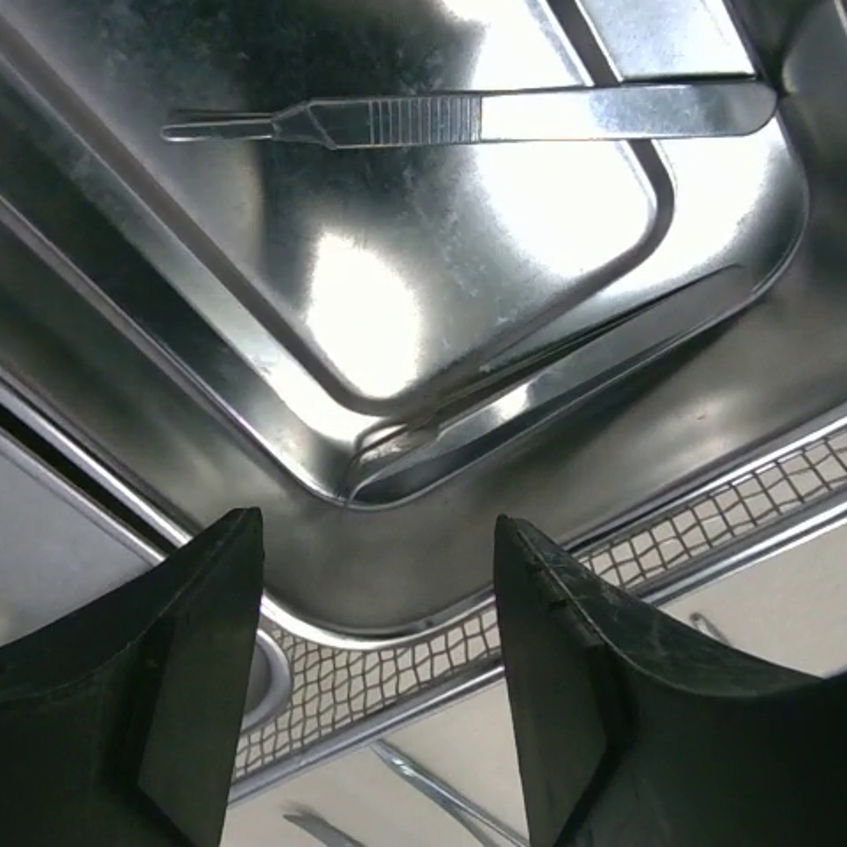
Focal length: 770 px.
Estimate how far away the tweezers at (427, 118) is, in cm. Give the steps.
Actual size: about 13.0 cm
Endpoints: (162, 129), (774, 105)
Size in the image = sqrt((774 - 162)^2 + (129 - 105)^2) = 612 px
Distance = focal length * actual size / size in the image = 770 * 13.0 / 612 = 16.4 cm
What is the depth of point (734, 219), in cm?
17.6
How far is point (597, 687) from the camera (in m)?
0.07
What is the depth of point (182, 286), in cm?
18.5
